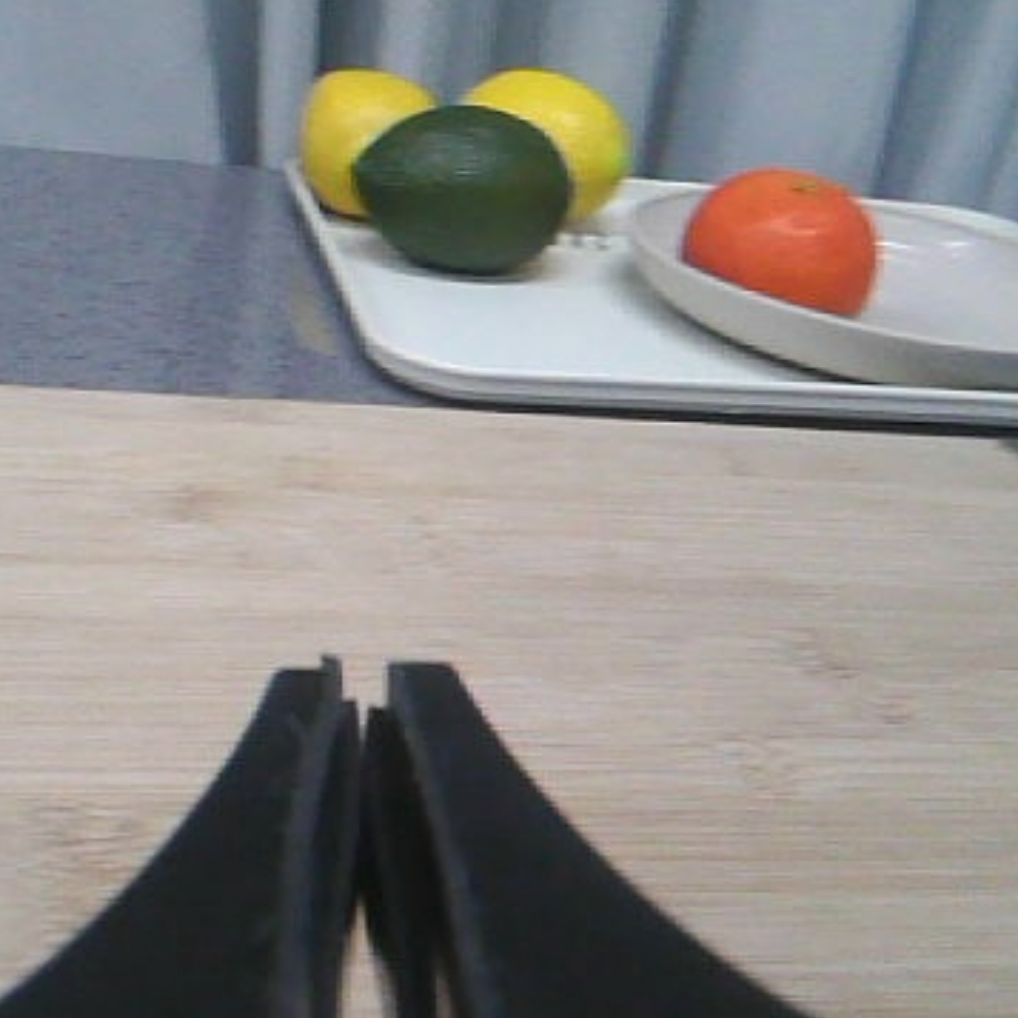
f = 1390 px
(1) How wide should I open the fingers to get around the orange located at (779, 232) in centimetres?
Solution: 6.6
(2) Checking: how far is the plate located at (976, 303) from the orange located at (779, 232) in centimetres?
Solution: 16.1
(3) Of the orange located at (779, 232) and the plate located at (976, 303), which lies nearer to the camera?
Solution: orange
